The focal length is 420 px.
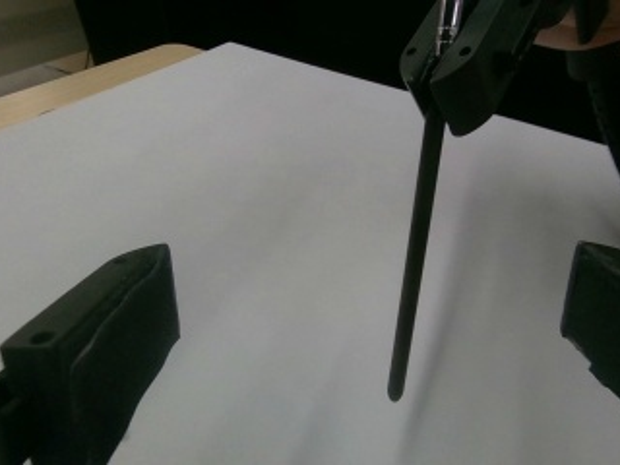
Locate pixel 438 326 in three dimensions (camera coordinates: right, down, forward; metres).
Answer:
(0.074, 0.054, 0.239)

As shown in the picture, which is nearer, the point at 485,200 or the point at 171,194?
the point at 171,194

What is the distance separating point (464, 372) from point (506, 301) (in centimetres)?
6.6

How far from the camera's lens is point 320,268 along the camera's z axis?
0.266 meters

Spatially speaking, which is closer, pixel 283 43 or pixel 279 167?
pixel 279 167

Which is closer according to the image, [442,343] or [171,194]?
[442,343]

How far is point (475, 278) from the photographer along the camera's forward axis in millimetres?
271

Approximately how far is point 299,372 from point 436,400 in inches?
2.73

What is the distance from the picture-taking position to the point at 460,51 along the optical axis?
0.109 meters

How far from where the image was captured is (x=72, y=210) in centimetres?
28.9

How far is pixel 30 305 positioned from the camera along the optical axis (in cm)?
22.8

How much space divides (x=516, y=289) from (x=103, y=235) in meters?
0.267

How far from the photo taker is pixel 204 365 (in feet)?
0.686

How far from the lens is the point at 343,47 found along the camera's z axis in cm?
101.5

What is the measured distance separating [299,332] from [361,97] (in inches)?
12.74

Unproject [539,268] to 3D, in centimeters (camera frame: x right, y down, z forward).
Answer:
(15.8, 2.5, 28.2)

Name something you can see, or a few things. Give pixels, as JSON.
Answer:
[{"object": "makeup brush", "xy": [413, 262]}]

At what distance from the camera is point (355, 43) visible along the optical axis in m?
0.995
